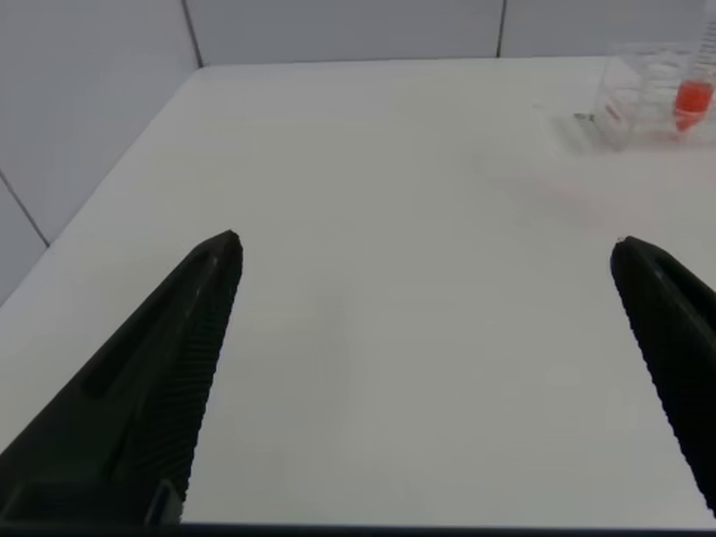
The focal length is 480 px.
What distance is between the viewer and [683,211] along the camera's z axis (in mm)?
359

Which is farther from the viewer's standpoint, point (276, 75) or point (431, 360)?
point (276, 75)

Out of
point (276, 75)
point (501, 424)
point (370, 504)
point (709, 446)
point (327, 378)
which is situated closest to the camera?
point (709, 446)

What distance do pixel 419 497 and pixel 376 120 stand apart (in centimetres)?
37.6

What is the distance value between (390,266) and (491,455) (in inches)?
5.78

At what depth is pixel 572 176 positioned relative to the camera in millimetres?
401

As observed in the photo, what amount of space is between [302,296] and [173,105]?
0.35 m

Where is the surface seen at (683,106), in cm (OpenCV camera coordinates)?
(29.6, -14.7, 41.9)

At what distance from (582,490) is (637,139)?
1.134 ft

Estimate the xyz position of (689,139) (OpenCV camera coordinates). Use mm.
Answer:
(305, -119, 424)

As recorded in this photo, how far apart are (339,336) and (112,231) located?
0.21 m

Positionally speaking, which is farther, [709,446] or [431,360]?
[431,360]

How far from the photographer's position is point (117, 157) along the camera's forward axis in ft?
1.52

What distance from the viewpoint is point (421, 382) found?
0.883 ft

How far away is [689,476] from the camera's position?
8.65 inches

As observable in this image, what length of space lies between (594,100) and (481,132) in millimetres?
143

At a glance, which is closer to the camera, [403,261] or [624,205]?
[403,261]

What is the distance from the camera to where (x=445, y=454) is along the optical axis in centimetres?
23.8

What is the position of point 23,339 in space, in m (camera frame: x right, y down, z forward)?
(-0.212, 0.045, 0.314)

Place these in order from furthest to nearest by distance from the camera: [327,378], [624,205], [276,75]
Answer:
[276,75]
[624,205]
[327,378]

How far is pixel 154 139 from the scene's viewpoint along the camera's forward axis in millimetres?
497

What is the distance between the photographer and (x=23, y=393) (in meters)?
0.28

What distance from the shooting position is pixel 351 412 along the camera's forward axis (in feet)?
0.85
